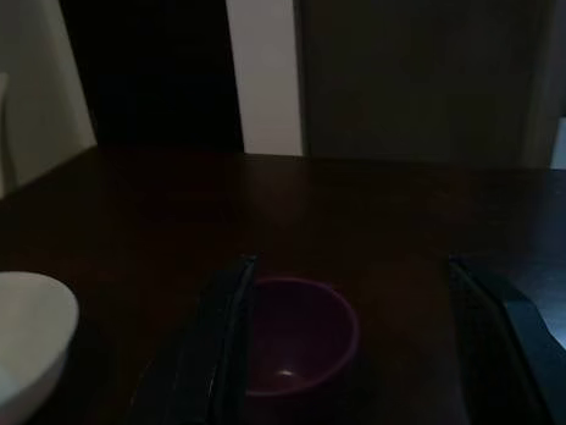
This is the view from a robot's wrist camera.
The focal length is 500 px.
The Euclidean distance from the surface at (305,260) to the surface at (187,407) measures 15.1 inches.
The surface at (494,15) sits 31.9 inches from the camera.
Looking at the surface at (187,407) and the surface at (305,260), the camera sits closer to the surface at (187,407).
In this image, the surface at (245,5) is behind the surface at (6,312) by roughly 20.3 inches.
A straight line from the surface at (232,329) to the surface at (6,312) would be 13.9 inches long.
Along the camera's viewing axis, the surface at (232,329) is 3.2 inches out.
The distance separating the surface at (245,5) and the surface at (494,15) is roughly 17.0 inches.
